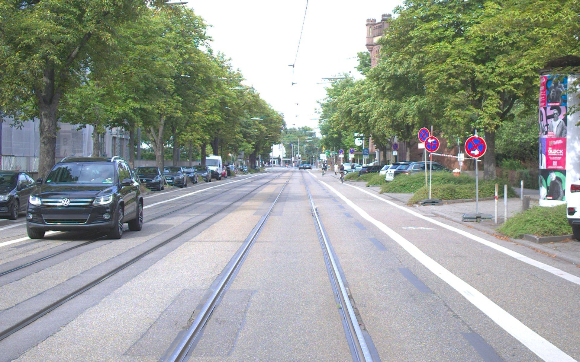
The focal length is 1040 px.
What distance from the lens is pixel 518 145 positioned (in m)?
59.7

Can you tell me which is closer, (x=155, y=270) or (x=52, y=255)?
(x=155, y=270)

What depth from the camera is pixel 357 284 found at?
13007 mm

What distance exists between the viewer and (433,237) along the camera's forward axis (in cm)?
2204

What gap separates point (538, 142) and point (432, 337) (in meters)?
54.4

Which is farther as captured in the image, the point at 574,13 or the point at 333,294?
the point at 574,13

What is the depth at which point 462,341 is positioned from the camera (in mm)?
8925

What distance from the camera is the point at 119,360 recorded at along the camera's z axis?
25.7 feet

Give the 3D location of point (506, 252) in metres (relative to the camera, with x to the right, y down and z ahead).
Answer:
(3.96, 1.35, 18.77)

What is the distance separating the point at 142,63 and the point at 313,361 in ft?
128

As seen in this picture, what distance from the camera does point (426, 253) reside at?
17947mm

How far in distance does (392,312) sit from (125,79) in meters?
37.4

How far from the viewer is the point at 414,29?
42457 millimetres

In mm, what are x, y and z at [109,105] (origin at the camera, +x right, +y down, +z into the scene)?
(-7746, -3096, 44784)

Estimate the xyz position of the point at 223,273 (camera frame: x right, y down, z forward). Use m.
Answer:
(-0.89, 1.31, 14.19)

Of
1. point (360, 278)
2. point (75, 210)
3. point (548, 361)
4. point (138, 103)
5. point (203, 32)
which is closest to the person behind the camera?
point (548, 361)

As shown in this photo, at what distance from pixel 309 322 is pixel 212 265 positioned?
5.42 meters

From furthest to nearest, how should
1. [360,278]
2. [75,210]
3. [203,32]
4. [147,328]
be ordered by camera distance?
[203,32] → [75,210] → [360,278] → [147,328]

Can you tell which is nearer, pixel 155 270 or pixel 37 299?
pixel 37 299

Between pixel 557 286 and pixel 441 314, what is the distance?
3.37 m

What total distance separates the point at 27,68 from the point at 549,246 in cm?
2001

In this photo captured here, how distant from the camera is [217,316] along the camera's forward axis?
10.5 metres

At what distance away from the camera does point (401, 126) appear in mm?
78760
